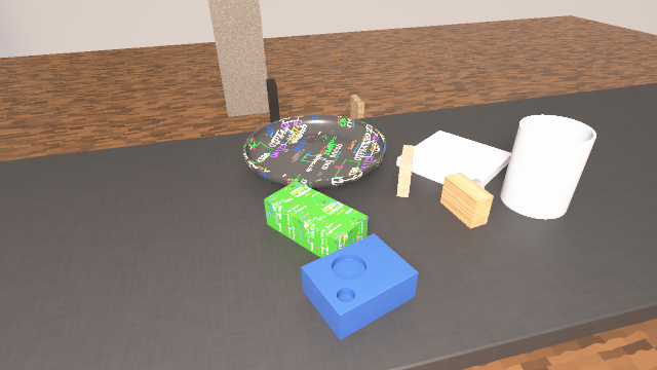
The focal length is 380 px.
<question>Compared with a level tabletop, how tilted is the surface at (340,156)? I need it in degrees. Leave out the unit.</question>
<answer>0</answer>
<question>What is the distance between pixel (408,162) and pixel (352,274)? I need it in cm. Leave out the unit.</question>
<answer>20.4</answer>
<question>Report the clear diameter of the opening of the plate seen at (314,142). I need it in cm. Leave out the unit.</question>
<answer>22.5</answer>
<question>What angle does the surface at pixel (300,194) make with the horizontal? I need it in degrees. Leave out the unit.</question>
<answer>0</answer>
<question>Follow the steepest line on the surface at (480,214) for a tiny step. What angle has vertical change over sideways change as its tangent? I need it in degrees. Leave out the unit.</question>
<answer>90</answer>
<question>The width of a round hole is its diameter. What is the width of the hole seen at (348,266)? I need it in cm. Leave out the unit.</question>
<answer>3.6</answer>
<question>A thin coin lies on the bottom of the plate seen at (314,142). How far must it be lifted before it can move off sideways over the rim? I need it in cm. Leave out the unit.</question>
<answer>2.6</answer>
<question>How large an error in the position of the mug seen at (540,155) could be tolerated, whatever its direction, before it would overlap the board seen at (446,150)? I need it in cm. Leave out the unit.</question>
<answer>2.3</answer>
